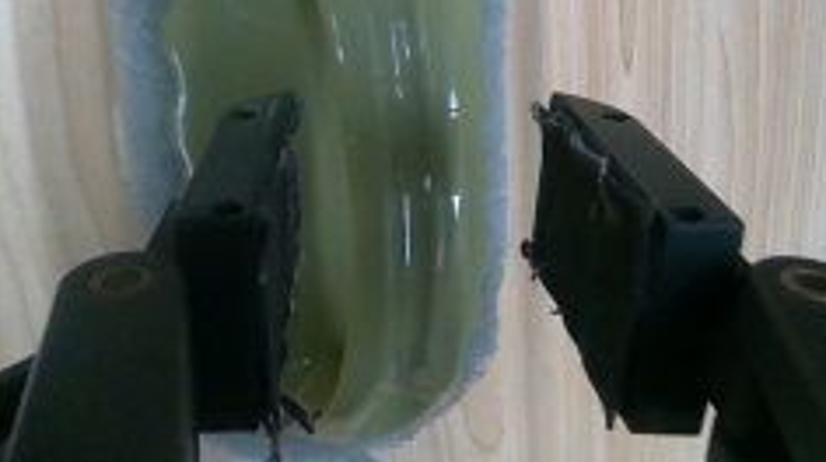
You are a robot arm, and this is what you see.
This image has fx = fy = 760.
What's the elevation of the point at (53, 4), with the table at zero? 0.0 cm.
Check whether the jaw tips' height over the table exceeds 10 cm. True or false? False.
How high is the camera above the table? 17.3 cm.
